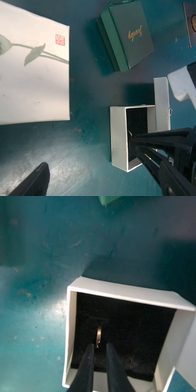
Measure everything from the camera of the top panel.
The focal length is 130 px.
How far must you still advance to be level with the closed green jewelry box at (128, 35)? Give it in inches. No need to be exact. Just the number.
5
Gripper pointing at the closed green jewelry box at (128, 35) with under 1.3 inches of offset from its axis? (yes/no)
no
